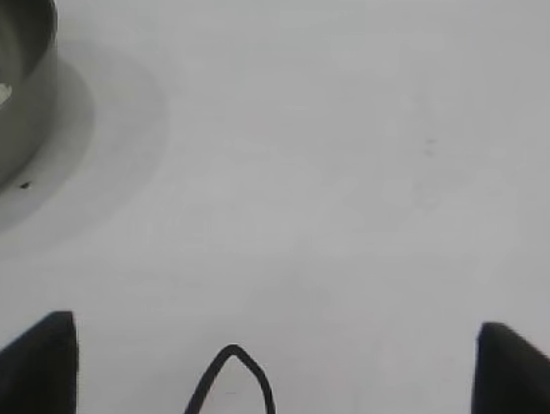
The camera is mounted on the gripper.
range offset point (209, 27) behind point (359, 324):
7.0 inches
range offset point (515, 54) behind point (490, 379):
14.6 inches
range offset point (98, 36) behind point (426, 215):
5.4 inches
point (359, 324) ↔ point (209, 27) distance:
11.2 inches
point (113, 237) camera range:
15.9 inches
